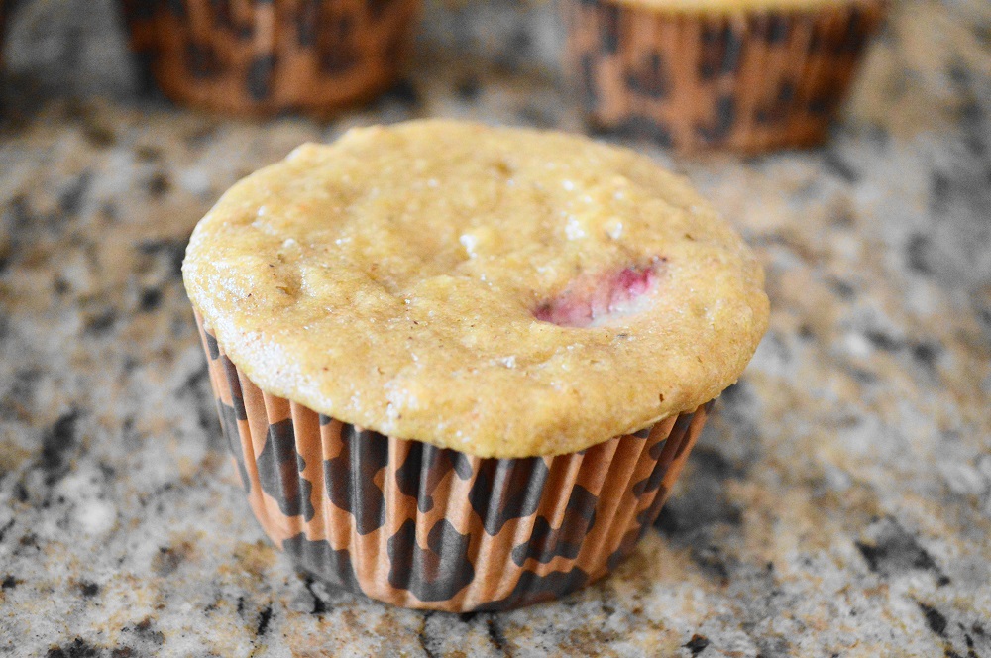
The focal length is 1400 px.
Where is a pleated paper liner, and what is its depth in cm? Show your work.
Position in the image: (439, 502)
Edges: (241, 475), (649, 526)
Size in the image = √((649 - 241)² + (526 - 475)²) = 411 px
Real size ≈ 5.2 cm
Depth = focal length × real size / size in the image = 1400 × 5.2 / 411 = 17.7 cm
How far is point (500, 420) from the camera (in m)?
0.16
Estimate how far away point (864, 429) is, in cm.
22.7
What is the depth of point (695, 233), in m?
0.19
